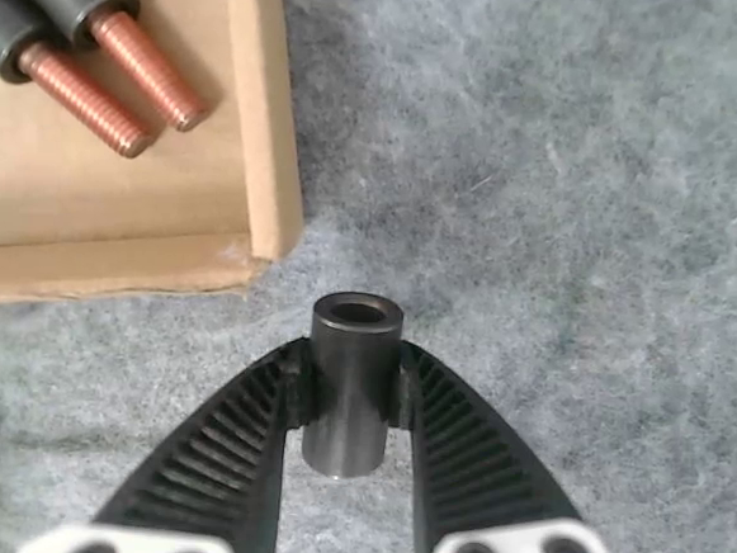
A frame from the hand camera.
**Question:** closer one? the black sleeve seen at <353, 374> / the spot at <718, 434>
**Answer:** the black sleeve seen at <353, 374>

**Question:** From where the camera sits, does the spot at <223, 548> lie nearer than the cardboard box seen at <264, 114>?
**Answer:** yep

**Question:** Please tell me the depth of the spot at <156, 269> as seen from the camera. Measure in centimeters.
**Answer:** 12.0 centimeters

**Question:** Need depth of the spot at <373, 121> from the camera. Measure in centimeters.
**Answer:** 14.3 centimeters

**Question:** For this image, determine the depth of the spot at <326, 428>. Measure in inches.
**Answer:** 4.8 inches

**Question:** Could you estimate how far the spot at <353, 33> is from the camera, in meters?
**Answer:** 0.139 meters

